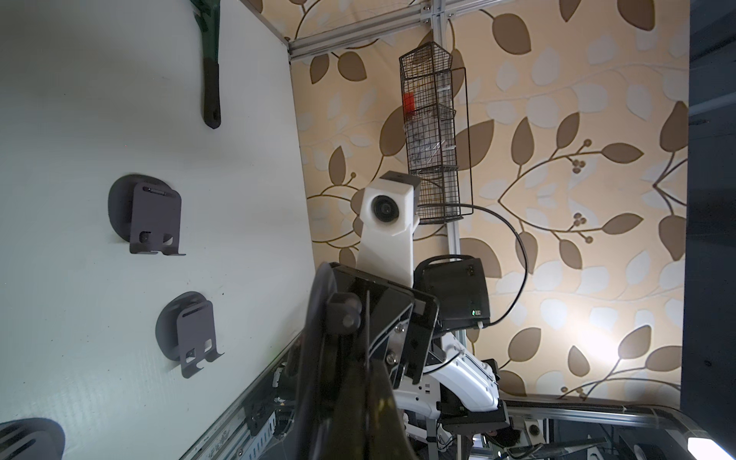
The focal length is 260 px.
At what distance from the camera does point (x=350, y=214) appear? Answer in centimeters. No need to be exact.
Close to 81 centimeters.
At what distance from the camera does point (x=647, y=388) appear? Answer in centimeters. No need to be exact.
Close to 67 centimeters.
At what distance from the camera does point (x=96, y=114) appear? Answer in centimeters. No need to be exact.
Close to 29 centimeters.
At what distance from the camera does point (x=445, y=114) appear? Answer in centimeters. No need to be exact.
Close to 66 centimeters.
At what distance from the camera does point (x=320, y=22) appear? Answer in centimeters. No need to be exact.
Close to 68 centimeters.
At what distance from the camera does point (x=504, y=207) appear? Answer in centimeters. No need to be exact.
Close to 70 centimeters.
